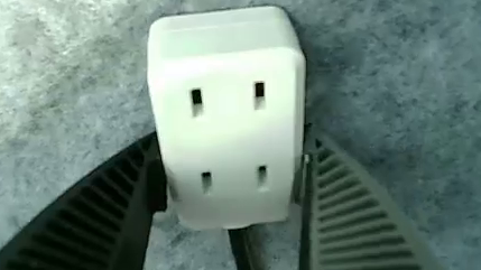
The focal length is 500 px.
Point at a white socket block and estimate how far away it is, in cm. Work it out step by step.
Position in the image: (227, 70)
Edge pixels: (156, 127), (303, 111)
Size in the image = √((303 - 156)² + (127 - 111)²) = 148 px
Actual size ≈ 2.9 cm
Distance = focal length × actual size / size in the image = 500 × 2.9 / 148 = 9.8 cm
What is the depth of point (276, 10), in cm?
10.1
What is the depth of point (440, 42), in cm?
11.0
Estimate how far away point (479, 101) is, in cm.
11.9
